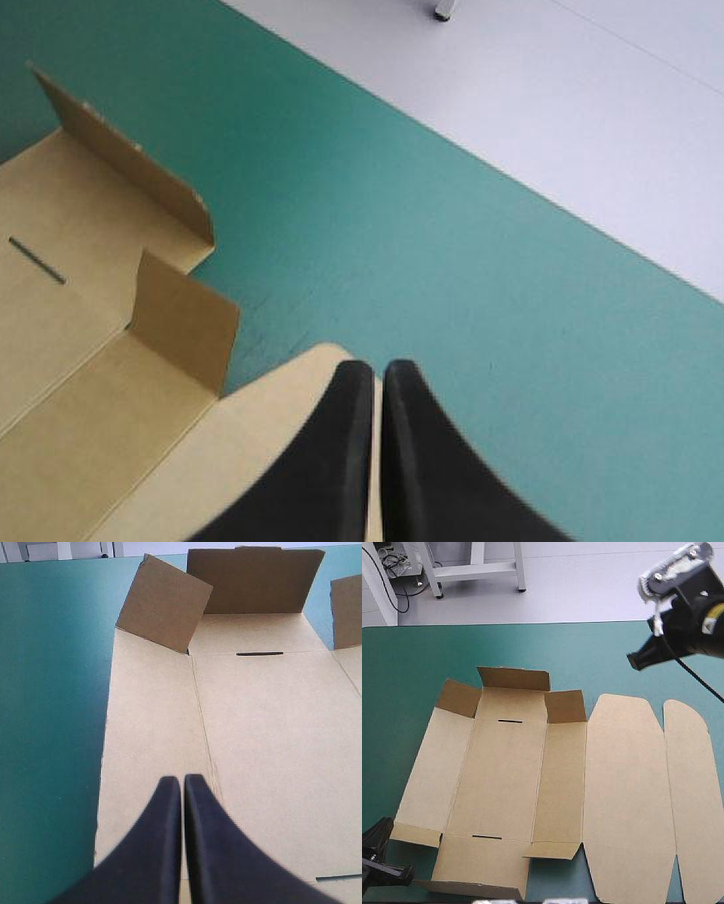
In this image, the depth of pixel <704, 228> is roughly 1290 mm.
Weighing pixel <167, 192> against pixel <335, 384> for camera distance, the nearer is pixel <335, 384>.
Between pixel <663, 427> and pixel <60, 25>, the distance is 693 mm.
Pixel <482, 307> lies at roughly 612 mm from the camera.
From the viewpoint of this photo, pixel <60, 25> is 651 mm away.
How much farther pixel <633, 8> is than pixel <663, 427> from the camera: 952 mm.
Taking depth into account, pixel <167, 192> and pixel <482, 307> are 299 mm apart.
